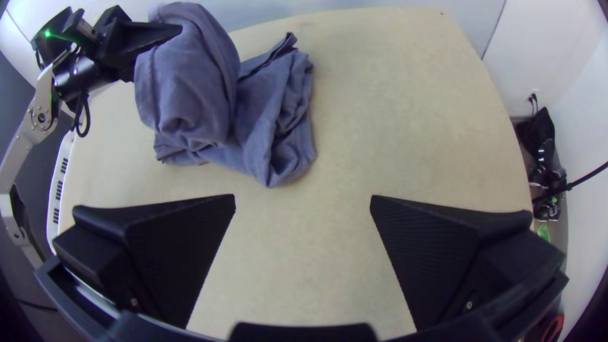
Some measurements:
Quick one: depth of the shirt at (190, 83) (millimeters)? Answer: about 180 mm
What's the z-distance of the spot at (284, 186) from the camera (millimeters)? Answer: about 254 mm
What's the length of the vector from the spot at (226, 212) to the shirt at (190, 83) (millimeters)? Answer: about 143 mm
